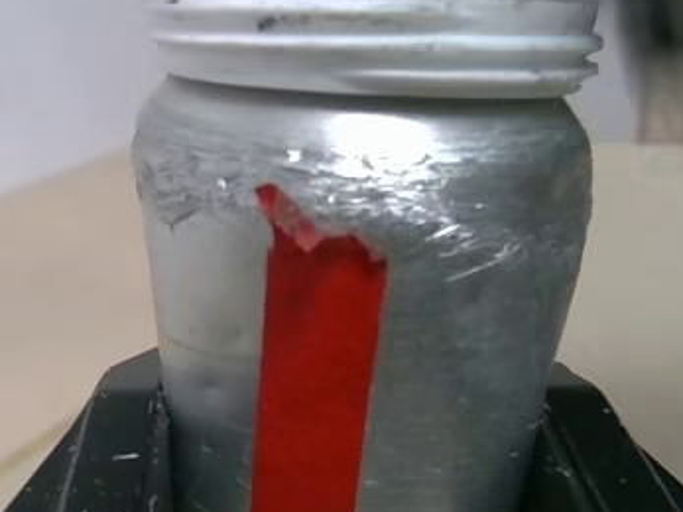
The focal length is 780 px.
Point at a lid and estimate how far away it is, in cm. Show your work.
Location: (306, 34)
Edges: (153, 26), (599, 47)
Size in pixels = √((599 - 153)² + (47 - 26)²) = 446 px
True size ≈ 3.6 cm
Depth = focal length × true size / size in pixels = 780 × 3.6 / 446 = 6.3 cm
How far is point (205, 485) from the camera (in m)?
0.08
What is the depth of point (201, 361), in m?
0.07
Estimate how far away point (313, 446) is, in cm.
6.4
